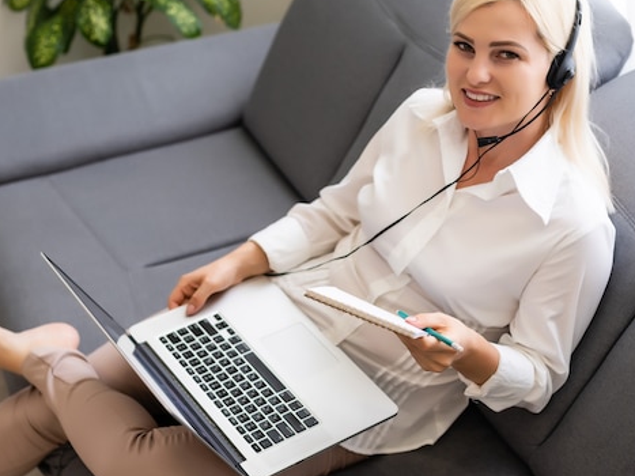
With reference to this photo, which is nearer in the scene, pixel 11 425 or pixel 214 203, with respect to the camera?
pixel 11 425

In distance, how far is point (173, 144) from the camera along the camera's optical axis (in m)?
2.49

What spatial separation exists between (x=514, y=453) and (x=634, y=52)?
2.62 feet

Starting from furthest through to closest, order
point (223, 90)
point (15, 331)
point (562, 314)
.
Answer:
1. point (223, 90)
2. point (15, 331)
3. point (562, 314)

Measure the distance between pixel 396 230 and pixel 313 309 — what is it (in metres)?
0.20

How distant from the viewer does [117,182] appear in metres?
2.37

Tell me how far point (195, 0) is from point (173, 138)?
3.20 feet

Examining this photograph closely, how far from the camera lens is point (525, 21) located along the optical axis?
1.53 m

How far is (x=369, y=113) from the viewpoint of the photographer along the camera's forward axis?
2.18 m

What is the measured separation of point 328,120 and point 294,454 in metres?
0.88

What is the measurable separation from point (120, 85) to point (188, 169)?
264 millimetres

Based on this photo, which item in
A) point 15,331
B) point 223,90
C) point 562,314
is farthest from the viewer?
point 223,90

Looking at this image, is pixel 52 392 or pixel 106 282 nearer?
pixel 52 392

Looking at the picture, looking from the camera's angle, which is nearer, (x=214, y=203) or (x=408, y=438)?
(x=408, y=438)

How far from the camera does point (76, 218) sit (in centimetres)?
227

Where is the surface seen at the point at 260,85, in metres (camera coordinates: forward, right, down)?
(2.46, -0.12, -0.33)

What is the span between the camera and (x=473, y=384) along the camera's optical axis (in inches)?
62.2

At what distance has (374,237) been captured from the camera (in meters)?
1.79

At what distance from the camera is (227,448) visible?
1.59 m

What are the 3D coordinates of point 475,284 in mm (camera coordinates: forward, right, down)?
(1642, 231, 69)

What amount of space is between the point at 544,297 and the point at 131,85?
124 centimetres

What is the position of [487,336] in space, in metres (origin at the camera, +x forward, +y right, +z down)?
(1.68, 0.25, 0.15)

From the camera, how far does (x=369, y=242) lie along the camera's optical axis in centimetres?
180
